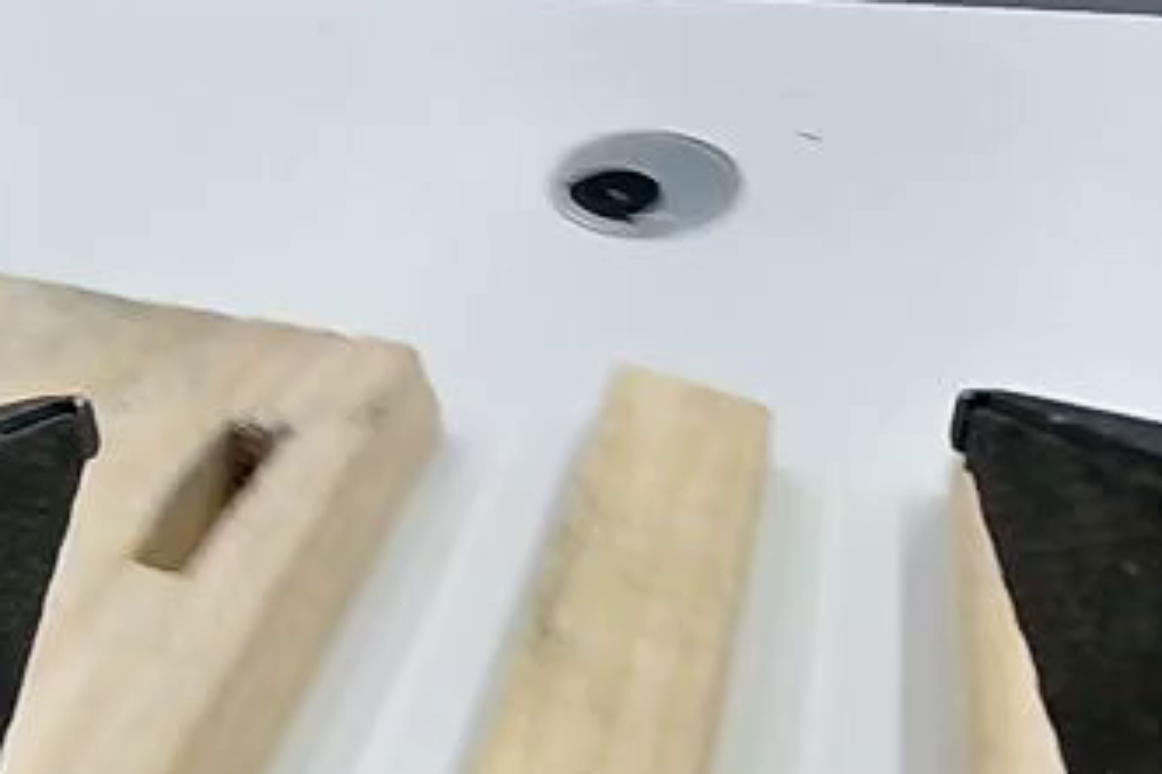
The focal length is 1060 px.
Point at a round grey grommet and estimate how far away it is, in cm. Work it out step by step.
Location: (631, 180)
Edges: (554, 183), (740, 183)
Span in pixels = 740 - 554 = 186 px
True span: about 5.7 cm
Distance from the camera = focal length * true span / span in pixels = 1060 * 5.7 / 186 = 32.5 cm
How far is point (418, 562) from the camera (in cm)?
22.1
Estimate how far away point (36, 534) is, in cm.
8.9
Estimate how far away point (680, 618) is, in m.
0.184
